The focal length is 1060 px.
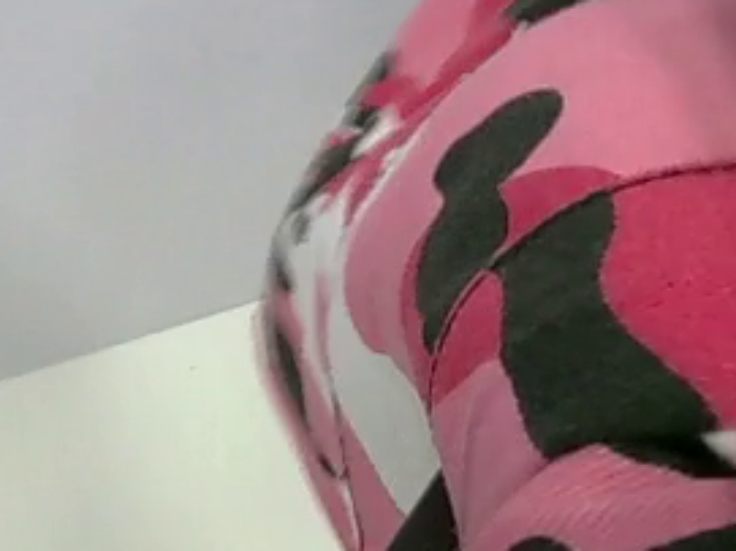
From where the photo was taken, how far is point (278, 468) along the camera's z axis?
59.0 centimetres

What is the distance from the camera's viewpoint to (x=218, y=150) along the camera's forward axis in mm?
600

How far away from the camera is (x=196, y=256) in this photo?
645 mm

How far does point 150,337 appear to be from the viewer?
0.675m

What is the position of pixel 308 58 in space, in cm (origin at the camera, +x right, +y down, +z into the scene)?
(-3.0, -11.3, 57.7)

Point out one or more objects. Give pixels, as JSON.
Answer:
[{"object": "floral trousers", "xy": [702, 329]}]

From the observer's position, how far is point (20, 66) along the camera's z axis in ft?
1.767

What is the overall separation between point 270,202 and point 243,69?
0.089 metres

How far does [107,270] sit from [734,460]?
0.580 meters

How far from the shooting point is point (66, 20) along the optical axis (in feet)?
1.734

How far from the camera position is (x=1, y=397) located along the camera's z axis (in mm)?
660

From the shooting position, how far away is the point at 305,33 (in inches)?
22.29

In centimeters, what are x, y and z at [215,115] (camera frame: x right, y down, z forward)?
(-7.9, -8.4, 58.4)
